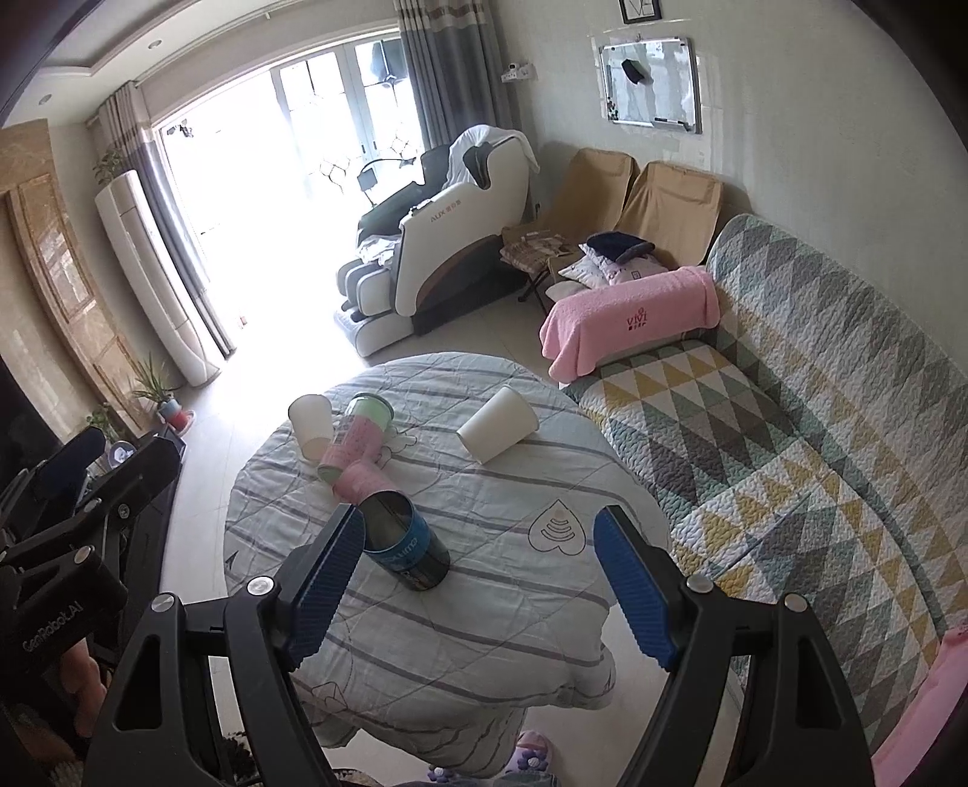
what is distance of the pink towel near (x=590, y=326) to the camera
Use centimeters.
Measured from the camera, the pink towel near (x=590, y=326) is 95.5 centimeters away.
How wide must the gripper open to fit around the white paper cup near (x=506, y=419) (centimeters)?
The span of the white paper cup near (x=506, y=419) from edge to edge is 6.0 centimeters.
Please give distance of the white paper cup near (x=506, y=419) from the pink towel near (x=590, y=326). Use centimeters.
The direct distance between the white paper cup near (x=506, y=419) and the pink towel near (x=590, y=326) works out to 61.8 centimeters.
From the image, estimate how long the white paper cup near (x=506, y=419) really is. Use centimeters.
In the real world, the longest dimension of the white paper cup near (x=506, y=419) is about 9.2 centimeters.
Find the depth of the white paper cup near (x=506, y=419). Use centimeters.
Along the camera's viewing axis, the white paper cup near (x=506, y=419) is 45.5 centimeters out.
